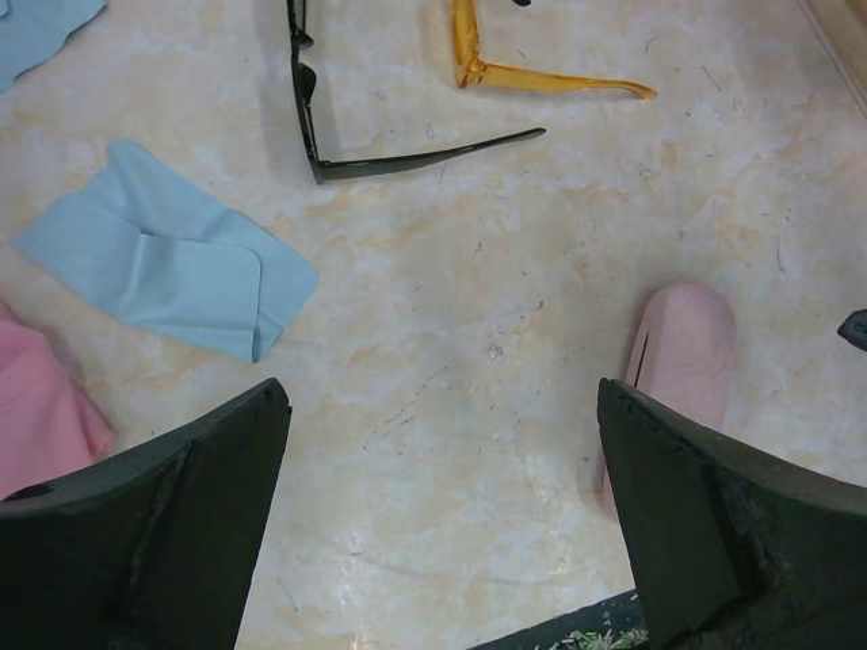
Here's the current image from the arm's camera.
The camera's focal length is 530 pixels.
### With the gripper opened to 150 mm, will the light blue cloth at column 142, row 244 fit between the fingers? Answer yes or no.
yes

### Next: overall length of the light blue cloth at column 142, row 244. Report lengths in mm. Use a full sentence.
The overall length of the light blue cloth at column 142, row 244 works out to 135 mm.

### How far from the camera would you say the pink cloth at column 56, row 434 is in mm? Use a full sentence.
The distance from the camera to the pink cloth at column 56, row 434 is 247 mm.

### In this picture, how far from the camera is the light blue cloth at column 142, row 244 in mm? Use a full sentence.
Seen from the camera, the light blue cloth at column 142, row 244 lies at a depth of 275 mm.

